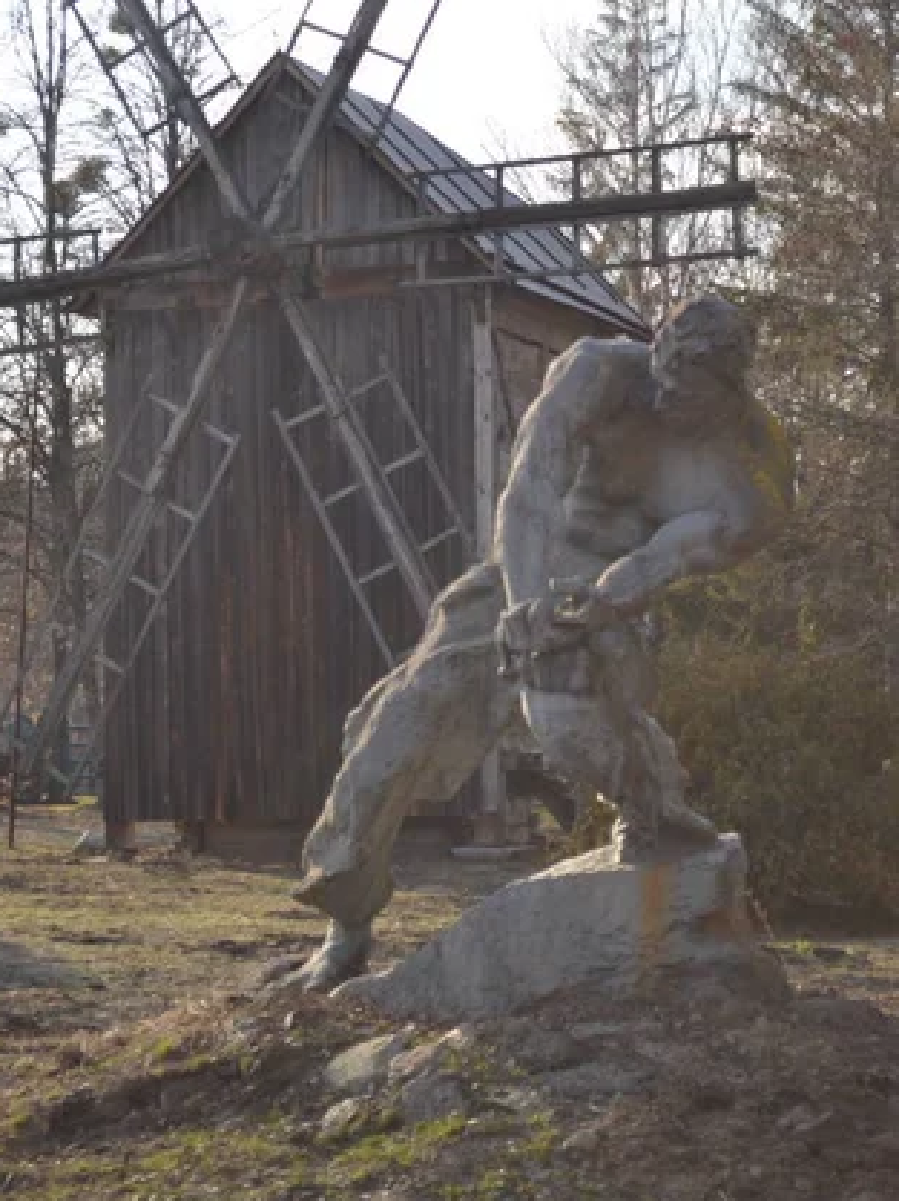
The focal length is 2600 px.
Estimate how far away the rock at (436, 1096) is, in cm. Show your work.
Edge pixels: (397, 1099), (467, 1099)
Actual size ≈ 19.3 cm
Size in pixels = 467 - 397 = 70 px
Depth = focal length · actual size / size in pixels = 2600 · 19.3 / 70 = 716.9 cm
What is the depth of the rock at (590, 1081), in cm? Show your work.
Edge pixels: (543, 1083), (649, 1080)
Actual size ≈ 29.0 cm
Size in pixels = √((649 - 543)² + (1083 - 1080)²) = 106 px
Depth = focal length · actual size / size in pixels = 2600 · 29.0 / 106 = 711.3 cm
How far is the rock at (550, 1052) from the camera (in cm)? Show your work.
Edge pixels: (517, 1052), (583, 1052)
Actual size ≈ 18.4 cm
Size in pixels = 583 - 517 = 66 px
Depth = focal length · actual size / size in pixels = 2600 · 18.4 / 66 = 724.8 cm
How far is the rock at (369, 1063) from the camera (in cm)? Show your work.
Edge pixels: (327, 1088), (406, 1037)
Actual size ≈ 27.7 cm
Size in pixels = √((406 - 327)² + (1088 - 1037)²) = 94 px
Depth = focal length · actual size / size in pixels = 2600 · 27.7 / 94 = 766.2 cm
